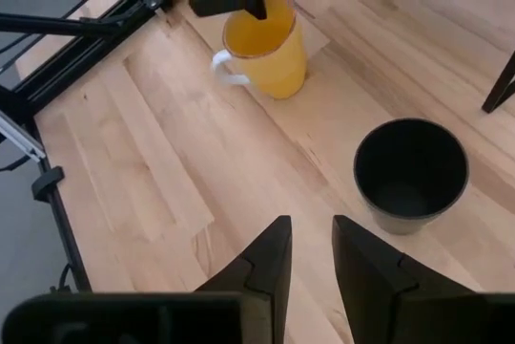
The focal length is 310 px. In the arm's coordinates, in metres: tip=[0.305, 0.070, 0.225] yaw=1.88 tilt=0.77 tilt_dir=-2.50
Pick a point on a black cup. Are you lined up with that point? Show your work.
Black cup: at (410, 159)
Going straight down, the gripper lands at: (364, 268)
Gap right in the image: about 0.054 m
Gap up in the image: about 0.091 m
Image right, in the arm's axes = (cos(yaw), sin(yaw)) = (cos(1.88), sin(1.88)) = (-0.304, 0.953)
Image up, in the arm's axes = (-sin(yaw), cos(yaw)) = (-0.953, -0.304)
Move = gap right * image right + gap up * image up = 0.054 * (-0.304, 0.953) + 0.091 * (-0.953, -0.304) = (-0.103, 0.024) m
New position = tip + move = (0.305, 0.070) + (-0.103, 0.024) = (0.202, 0.094) m
Distance to move = sqrt((-0.103)^2 + 0.024^2) = 0.106 m
Lined up (within 0.02 m)? 0.106 >= 0.02, so no
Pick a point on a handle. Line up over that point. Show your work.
Handle: at (235, 79)
Going straight down, the gripper lands at: (364, 268)
Gap right in the image: about -0.157 m
Gap up in the image: about 0.261 m
Image right, in the arm's axes = (cos(yaw), sin(yaw)) = (cos(1.88), sin(1.88)) = (-0.304, 0.953)
Image up, in the arm's axes = (-sin(yaw), cos(yaw)) = (-0.953, -0.304)
Move = gap right * image right + gap up * image up = -0.157 * (-0.304, 0.953) + 0.261 * (-0.953, -0.304) = (-0.201, -0.229) m
New position = tip + move = (0.305, 0.070) + (-0.201, -0.229) = (0.104, -0.159) m
Distance to move = sqrt((-0.201)^2 + (-0.229)^2) = 0.305 m
Lined up before the move (within 0.02 m)? 0.305 >= 0.02, so no
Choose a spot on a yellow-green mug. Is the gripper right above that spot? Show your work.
Yellow-green mug: at (262, 42)
Going straight down, the gripper lands at: (364, 268)
Gap right in the image: about -0.093 m
Gap up in the image: about 0.263 m
Image right, in the arm's axes = (cos(yaw), sin(yaw)) = (cos(1.88), sin(1.88)) = (-0.304, 0.953)
Image up, in the arm's axes = (-sin(yaw), cos(yaw)) = (-0.953, -0.304)
Move = gap right * image right + gap up * image up = -0.093 * (-0.304, 0.953) + 0.263 * (-0.953, -0.304) = (-0.222, -0.169) m
New position = tip + move = (0.305, 0.070) + (-0.222, -0.169) = (0.083, -0.099) m
Distance to move = sqrt((-0.222)^2 + (-0.169)^2) = 0.279 m
Lined up (within 0.02 m)? 0.279 >= 0.02, so no
